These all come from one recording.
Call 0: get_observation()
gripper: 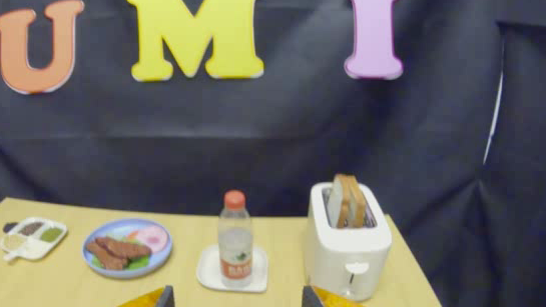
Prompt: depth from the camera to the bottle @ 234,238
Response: Roughly 50.7 centimeters

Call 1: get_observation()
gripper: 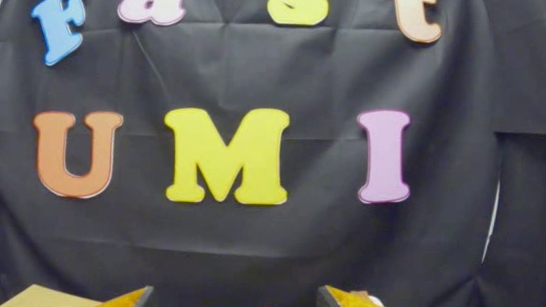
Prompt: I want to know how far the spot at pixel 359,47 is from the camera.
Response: Roughly 94.3 centimeters

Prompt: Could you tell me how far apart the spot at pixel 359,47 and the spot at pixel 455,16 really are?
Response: Roughly 43.2 centimeters

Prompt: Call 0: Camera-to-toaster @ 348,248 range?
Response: Roughly 46.7 centimeters

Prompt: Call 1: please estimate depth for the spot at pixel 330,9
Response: Roughly 95.9 centimeters

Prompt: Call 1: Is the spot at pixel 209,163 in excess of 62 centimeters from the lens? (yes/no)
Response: Yes

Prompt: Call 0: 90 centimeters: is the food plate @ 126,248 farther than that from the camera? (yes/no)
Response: No

